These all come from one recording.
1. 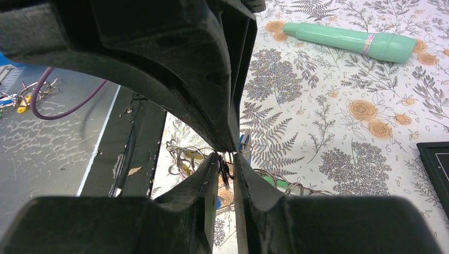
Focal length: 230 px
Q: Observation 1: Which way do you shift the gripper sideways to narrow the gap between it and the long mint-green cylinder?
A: Right.
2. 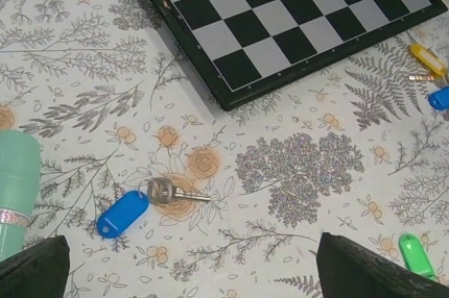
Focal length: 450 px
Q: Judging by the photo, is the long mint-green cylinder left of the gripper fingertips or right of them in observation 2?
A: Left.
